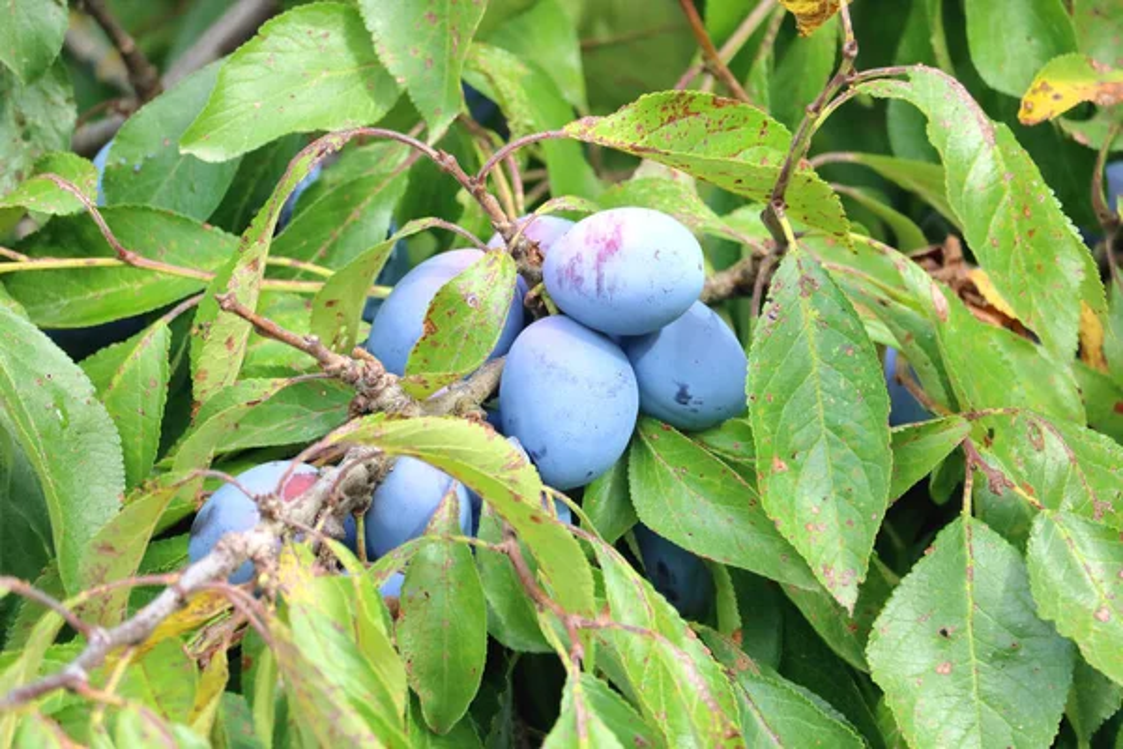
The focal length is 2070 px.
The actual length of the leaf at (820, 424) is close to 8.4 centimeters.
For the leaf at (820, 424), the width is 3.1 centimeters.
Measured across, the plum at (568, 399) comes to 3.2 centimeters.
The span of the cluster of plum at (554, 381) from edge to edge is 13.3 centimeters.
